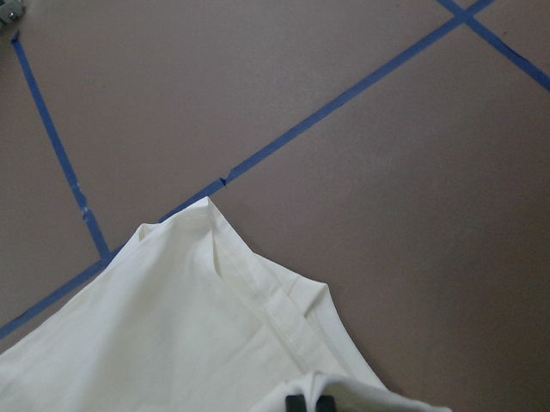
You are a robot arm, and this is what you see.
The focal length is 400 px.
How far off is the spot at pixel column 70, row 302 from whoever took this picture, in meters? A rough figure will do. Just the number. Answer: 0.33
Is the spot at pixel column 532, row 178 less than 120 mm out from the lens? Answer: No.
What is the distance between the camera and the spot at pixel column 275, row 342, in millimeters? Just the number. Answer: 292
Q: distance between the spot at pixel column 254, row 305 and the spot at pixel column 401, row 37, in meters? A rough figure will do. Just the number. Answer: 0.28
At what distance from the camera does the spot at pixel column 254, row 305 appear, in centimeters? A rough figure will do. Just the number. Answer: 31
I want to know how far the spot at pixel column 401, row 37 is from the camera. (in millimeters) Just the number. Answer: 371
